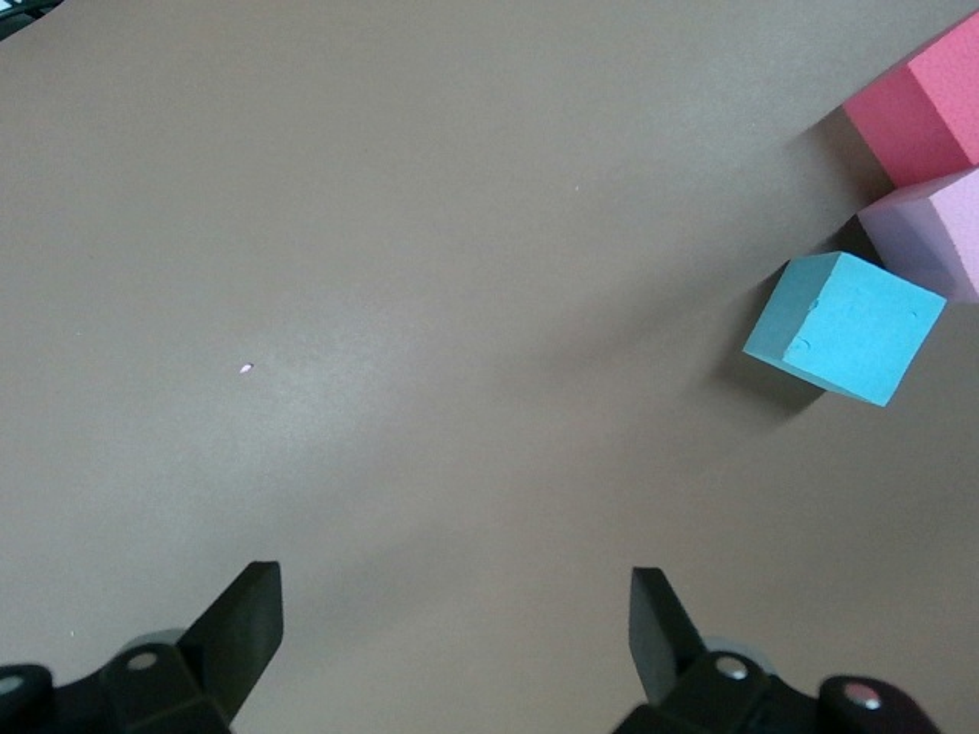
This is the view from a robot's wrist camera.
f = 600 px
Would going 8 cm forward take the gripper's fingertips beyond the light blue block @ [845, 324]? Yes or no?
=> no
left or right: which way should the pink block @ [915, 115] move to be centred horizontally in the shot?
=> left
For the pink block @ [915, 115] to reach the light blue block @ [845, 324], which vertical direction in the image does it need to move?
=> down
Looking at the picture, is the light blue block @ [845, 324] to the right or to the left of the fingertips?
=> right
